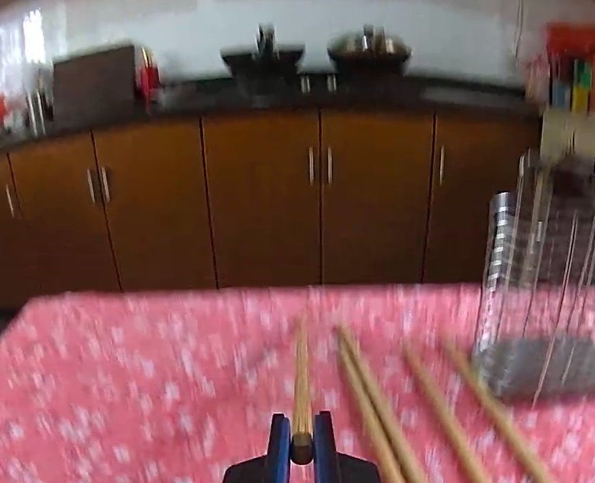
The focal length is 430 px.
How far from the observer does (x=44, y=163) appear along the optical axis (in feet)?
4.41

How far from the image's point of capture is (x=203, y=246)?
150.0 centimetres

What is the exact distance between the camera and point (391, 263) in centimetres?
154.9

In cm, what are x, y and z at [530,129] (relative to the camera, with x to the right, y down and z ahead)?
(82.0, -43.5, 134.6)

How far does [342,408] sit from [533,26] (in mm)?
2194

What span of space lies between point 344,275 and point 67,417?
4.418 feet

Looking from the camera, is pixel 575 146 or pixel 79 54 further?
pixel 79 54

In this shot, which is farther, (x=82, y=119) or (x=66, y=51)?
(x=66, y=51)

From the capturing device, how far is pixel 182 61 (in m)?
1.77

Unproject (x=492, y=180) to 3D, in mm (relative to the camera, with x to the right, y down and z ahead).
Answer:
(690, -240, 1424)

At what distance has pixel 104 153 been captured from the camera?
135.2cm

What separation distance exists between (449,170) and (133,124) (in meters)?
1.07

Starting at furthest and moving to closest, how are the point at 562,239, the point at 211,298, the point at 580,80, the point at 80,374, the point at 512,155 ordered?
the point at 580,80 > the point at 512,155 > the point at 211,298 > the point at 80,374 > the point at 562,239

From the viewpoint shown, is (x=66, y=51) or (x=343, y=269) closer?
(x=343, y=269)

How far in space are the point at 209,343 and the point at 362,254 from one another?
48.14 inches

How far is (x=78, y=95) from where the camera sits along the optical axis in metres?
1.72

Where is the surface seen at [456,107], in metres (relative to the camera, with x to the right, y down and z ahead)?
(0.522, -0.467, 1.331)

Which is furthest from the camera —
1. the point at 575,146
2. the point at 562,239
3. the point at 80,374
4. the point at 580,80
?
the point at 580,80

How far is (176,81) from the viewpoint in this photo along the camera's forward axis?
5.922 ft

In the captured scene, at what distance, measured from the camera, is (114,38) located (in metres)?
1.71

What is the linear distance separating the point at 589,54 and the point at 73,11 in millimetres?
2362

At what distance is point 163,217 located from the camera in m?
1.45

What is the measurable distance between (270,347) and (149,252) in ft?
4.15
